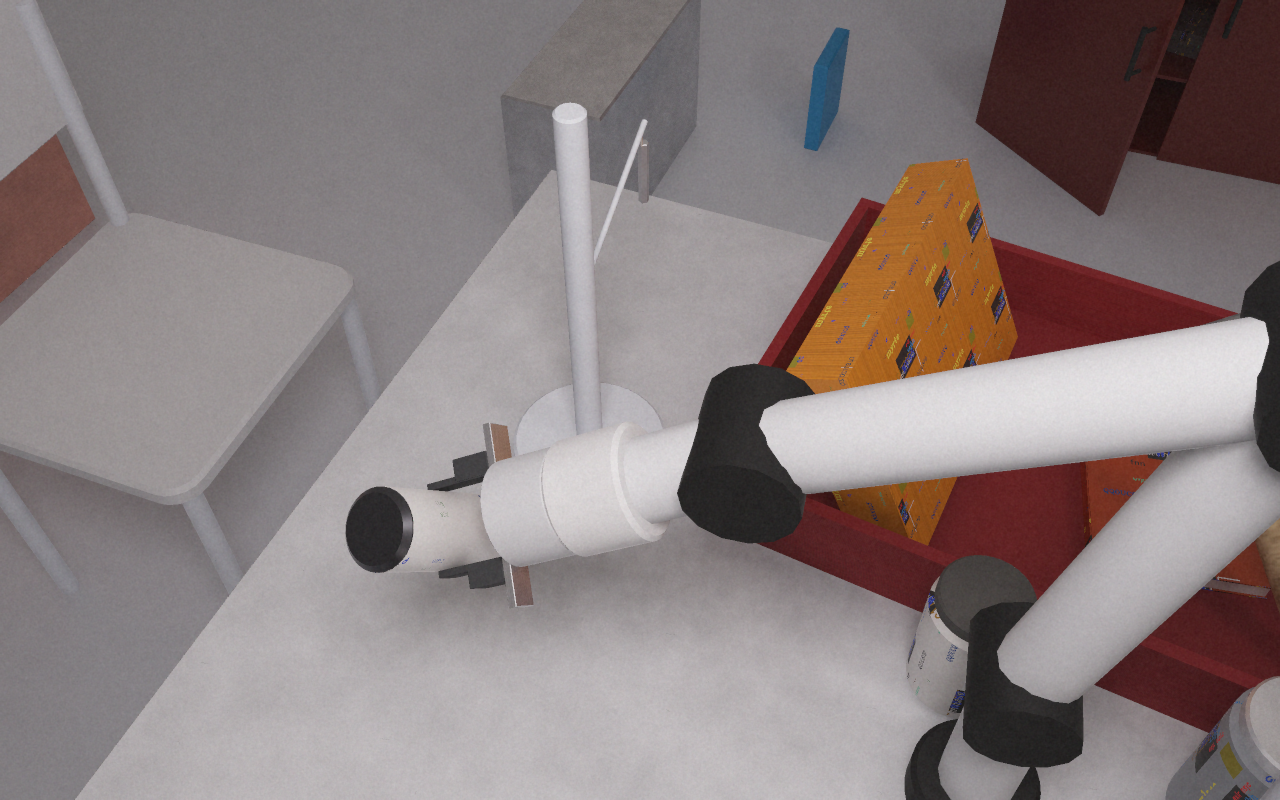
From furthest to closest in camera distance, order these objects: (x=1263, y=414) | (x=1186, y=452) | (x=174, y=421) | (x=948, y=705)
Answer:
(x=174, y=421), (x=948, y=705), (x=1186, y=452), (x=1263, y=414)

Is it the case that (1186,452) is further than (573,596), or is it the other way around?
(573,596)

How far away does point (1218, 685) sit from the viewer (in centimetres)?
84.8

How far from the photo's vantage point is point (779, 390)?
0.656 meters

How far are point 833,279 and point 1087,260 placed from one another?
1386 mm

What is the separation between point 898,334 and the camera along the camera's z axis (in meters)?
0.921

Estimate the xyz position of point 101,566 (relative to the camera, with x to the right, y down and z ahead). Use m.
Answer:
(-0.876, 0.271, 1.872)

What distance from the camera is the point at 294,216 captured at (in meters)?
2.450

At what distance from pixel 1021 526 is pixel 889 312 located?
0.833 feet

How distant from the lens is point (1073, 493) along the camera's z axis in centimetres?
104.0

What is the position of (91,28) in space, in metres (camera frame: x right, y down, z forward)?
(-1.405, -0.952, 2.947)

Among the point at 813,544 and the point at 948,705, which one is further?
the point at 813,544

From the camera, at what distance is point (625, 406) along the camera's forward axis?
109.8cm

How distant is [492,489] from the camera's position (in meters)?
0.710

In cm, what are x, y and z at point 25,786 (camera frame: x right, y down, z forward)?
(-87.0, 54.7, 162.9)

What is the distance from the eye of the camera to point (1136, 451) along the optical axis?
52.7 centimetres

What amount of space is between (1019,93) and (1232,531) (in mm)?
2154

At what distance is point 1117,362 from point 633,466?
0.898 feet

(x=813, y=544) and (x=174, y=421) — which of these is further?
(x=174, y=421)

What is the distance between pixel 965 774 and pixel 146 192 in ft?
7.437

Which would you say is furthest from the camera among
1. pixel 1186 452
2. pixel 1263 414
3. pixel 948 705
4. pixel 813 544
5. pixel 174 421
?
pixel 174 421

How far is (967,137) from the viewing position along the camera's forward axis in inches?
103.01

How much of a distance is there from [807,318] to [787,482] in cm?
51.5
